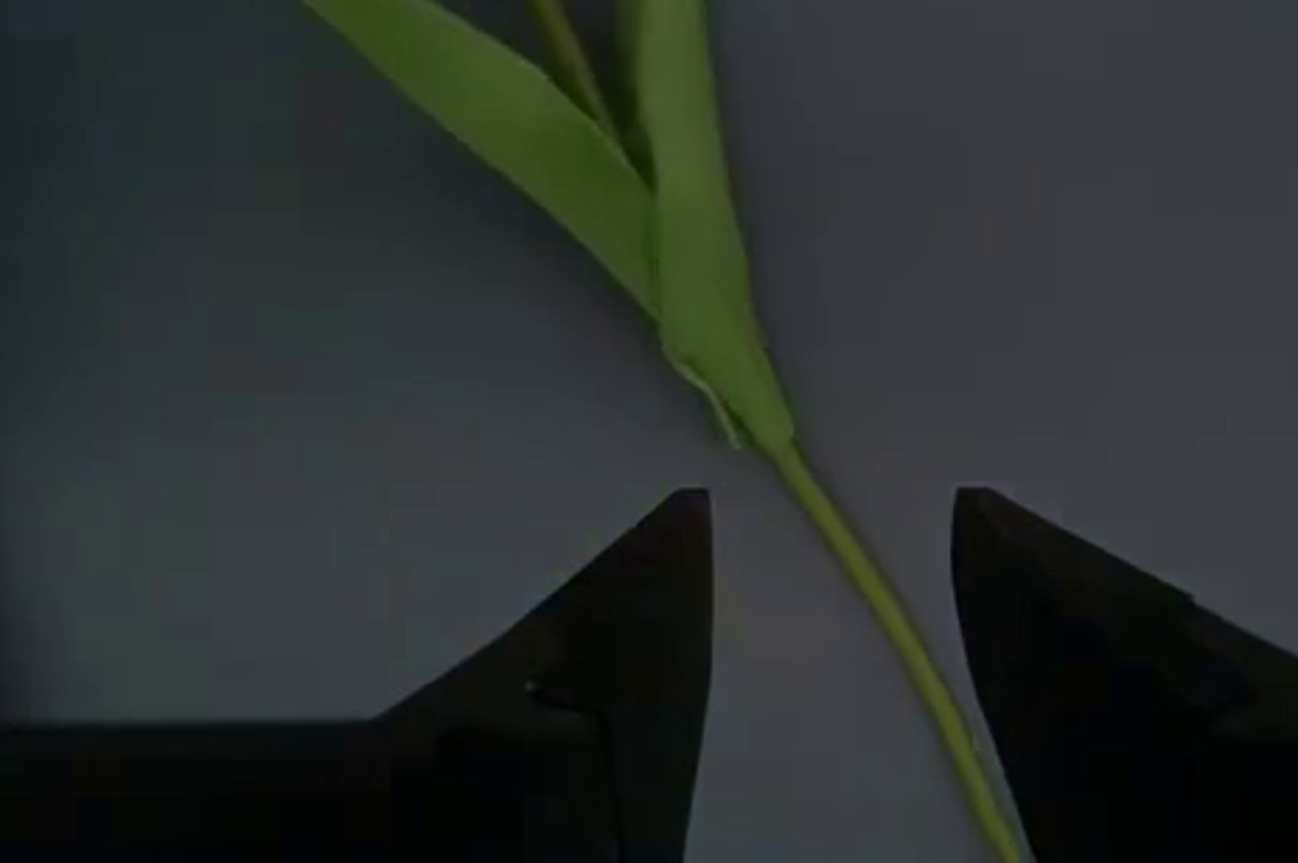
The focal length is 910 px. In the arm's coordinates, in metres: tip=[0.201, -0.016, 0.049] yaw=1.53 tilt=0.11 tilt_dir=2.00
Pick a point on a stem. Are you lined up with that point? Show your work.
Stem: at (789, 460)
Spot straight below the gripper: (784, 387)
Gap right in the image ≈ 0.001 m
Gap up in the image ≈ -0.015 m
Image right, in the arm's axes = (cos(yaw), sin(yaw)) = (cos(1.53), sin(1.53)) = (0.041, 0.999)
Image up, in the arm's axes = (-sin(yaw), cos(yaw)) = (-0.999, 0.041)
Move = gap right × image right + gap up × image up = 0.001 × (0.041, 0.999) + (-0.015) × (-0.999, 0.041) = (0.015, 0.000) m
Goal = tip + move = (0.201, -0.016) + (0.015, 0.000) = (0.216, -0.016) m
Length of the move = √(0.015² + 0.000²) = 0.015 m
Lined up (within 0.02 m)? 0.015 < 0.02, so yes
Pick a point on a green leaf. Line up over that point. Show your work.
Green leaf: at (458, 74)
Spot straight below the gripper: (784, 387)
Gap right in the image ≈ -0.047 m
Gap up in the image ≈ 0.052 m
Image right, in the arm's axes = (cos(yaw), sin(yaw)) = (cos(1.53), sin(1.53)) = (0.041, 0.999)
Image up, in the arm's axes = (-sin(yaw), cos(yaw)) = (-0.999, 0.041)
Move = gap right × image right + gap up × image up = -0.047 × (0.041, 0.999) + 0.052 × (-0.999, 0.041) = (-0.054, -0.045) m
Goal = tip + move = (0.201, -0.016) + (-0.054, -0.045) = (0.147, -0.061) m
Length of the move = √((-0.054)² + (-0.045)²) = 0.070 m
Lined up before the move (within 0.02 m)? 0.070 ≥ 0.02, so no
